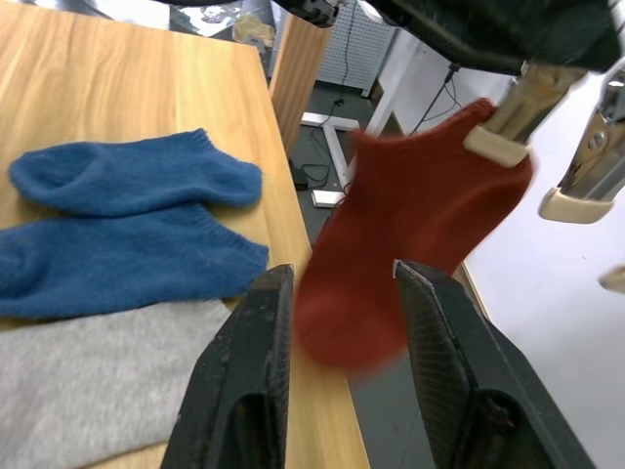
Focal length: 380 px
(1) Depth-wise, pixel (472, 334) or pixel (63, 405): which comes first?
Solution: Pixel (472, 334) is nearer the lens.
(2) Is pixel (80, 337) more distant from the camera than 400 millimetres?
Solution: No
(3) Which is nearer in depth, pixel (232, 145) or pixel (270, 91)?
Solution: It's pixel (232, 145).
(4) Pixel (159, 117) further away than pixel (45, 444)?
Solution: Yes
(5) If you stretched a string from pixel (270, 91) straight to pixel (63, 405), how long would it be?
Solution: Best guess: 402 millimetres.
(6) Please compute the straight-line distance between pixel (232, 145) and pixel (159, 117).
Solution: I get 80 millimetres.
